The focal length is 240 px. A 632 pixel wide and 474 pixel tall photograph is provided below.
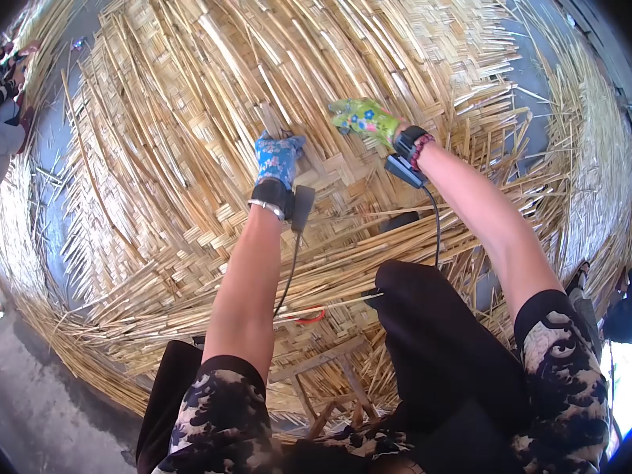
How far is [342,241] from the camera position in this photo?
0.503 metres

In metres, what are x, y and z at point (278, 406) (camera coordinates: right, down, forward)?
(-0.135, 0.636, 0.742)

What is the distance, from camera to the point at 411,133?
0.946 feet

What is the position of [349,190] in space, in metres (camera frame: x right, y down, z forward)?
(0.066, -0.092, 0.473)

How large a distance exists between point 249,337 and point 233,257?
9.7 centimetres

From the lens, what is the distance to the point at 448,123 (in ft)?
1.359

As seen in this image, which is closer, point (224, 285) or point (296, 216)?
point (224, 285)

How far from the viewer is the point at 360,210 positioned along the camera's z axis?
1.608 ft

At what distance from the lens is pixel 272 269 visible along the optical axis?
29.9 centimetres

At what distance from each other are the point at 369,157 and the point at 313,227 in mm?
180

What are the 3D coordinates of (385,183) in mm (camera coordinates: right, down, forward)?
(142, -110, 472)

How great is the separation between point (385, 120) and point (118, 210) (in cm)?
64.6

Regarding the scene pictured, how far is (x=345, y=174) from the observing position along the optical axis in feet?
1.514

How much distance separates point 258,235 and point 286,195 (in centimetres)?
8.9

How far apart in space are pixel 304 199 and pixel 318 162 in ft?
0.420

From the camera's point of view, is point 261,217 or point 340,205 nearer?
point 261,217

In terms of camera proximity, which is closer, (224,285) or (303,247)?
(224,285)

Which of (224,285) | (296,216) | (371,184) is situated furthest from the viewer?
(371,184)

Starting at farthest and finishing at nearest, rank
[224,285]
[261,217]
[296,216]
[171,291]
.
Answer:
[171,291] → [296,216] → [261,217] → [224,285]

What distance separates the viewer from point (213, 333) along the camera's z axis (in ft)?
0.734

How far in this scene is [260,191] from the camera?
0.320 m

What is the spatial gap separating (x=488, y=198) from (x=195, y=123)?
53.0 cm

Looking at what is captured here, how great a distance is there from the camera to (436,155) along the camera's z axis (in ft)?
0.871
